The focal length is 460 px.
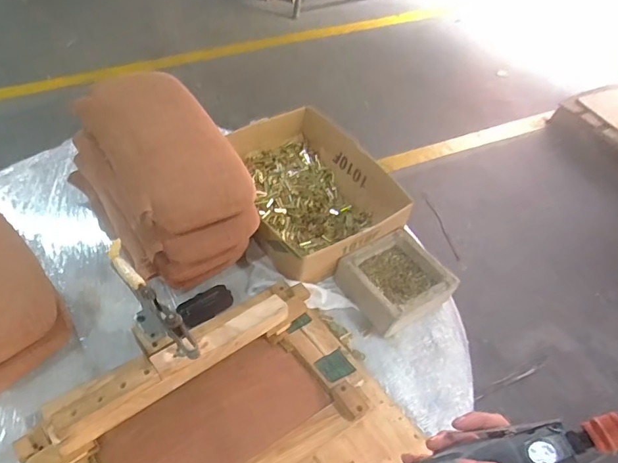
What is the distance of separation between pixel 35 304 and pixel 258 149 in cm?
63.9

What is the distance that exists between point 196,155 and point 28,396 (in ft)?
1.705

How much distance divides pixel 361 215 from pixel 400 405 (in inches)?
17.51

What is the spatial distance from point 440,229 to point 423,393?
5.322 feet

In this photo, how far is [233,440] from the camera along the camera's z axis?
2.101ft

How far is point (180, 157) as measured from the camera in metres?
0.831

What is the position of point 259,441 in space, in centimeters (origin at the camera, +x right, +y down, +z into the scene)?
(-7.5, 31.8, 66.1)

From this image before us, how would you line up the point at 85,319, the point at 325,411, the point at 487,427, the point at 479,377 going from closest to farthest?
the point at 487,427
the point at 325,411
the point at 85,319
the point at 479,377

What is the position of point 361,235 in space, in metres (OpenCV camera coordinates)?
(0.098, 0.011, 0.936)

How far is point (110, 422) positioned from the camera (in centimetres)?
61.3

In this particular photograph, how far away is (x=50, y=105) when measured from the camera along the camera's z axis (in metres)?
1.960

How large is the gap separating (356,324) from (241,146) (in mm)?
517

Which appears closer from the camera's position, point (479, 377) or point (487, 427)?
point (487, 427)

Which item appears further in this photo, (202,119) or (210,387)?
(202,119)

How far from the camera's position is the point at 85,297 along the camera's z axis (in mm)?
853

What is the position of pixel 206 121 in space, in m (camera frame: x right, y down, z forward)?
(-0.213, -0.222, 0.945)

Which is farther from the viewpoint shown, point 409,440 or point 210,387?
point 409,440

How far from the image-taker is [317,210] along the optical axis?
1075 millimetres

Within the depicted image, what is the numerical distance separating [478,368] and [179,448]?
1383 mm

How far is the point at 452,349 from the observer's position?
907mm

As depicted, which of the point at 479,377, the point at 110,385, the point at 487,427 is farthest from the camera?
the point at 479,377

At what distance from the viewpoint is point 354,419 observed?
0.713 meters

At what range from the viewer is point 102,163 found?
88.6 centimetres
